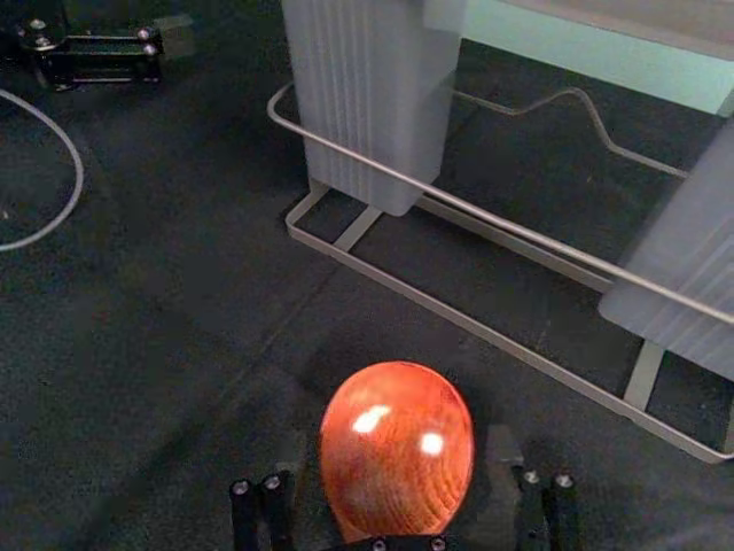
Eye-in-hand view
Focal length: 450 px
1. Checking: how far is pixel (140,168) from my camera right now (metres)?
Approximately 0.305 metres.
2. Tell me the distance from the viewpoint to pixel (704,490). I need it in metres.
Approximately 0.186 metres.
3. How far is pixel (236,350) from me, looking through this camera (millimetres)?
Approximately 229 millimetres.
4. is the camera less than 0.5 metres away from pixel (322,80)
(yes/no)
Yes.
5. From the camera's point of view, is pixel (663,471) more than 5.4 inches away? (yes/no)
Yes.
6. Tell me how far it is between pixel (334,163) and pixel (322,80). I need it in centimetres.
Approximately 4.3 centimetres.
